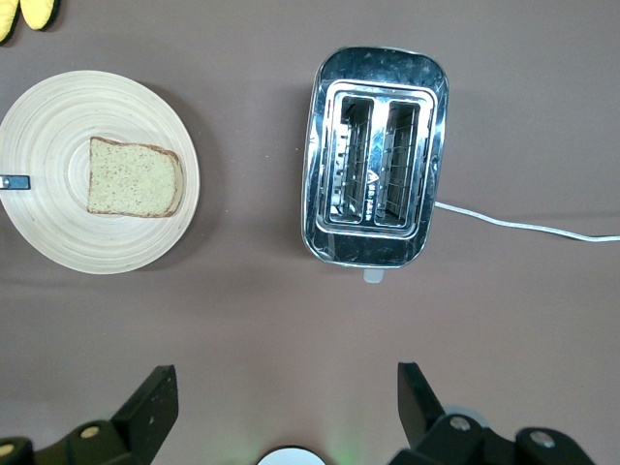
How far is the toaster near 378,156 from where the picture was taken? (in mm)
425
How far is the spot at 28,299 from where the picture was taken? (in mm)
635
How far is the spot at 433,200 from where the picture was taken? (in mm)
438
